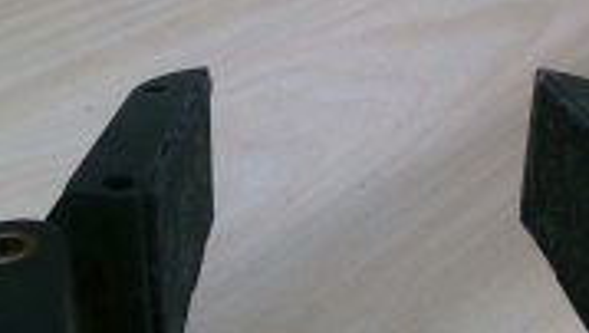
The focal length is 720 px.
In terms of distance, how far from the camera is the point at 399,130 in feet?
0.662

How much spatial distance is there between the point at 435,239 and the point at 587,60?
8.2cm

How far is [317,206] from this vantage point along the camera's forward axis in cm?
18.9

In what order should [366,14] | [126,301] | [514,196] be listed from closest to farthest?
1. [126,301]
2. [514,196]
3. [366,14]

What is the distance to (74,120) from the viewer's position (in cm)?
19.3

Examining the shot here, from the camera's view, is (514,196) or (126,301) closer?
(126,301)

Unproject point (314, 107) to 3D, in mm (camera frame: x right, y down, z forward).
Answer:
(6, -17, 203)

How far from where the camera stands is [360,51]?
213 millimetres

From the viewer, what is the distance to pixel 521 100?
0.692 feet

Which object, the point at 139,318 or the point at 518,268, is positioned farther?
the point at 518,268

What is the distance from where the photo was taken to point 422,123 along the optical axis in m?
0.204

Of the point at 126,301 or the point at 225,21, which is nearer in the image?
the point at 126,301

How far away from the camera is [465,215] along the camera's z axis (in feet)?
0.630

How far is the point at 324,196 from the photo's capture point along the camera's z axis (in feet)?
0.626

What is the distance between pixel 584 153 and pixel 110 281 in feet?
0.200

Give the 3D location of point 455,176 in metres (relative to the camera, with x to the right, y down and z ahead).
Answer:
(0.045, 0.003, 0.197)

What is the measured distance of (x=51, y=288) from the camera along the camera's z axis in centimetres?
7.0

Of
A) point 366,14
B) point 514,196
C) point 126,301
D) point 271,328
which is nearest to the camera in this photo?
point 126,301

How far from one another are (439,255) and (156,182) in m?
0.119

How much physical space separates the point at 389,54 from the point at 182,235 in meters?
0.134

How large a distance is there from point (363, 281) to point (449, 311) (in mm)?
23

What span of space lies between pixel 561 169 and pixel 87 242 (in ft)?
0.209

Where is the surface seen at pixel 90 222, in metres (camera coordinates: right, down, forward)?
(-0.022, 0.006, 0.079)
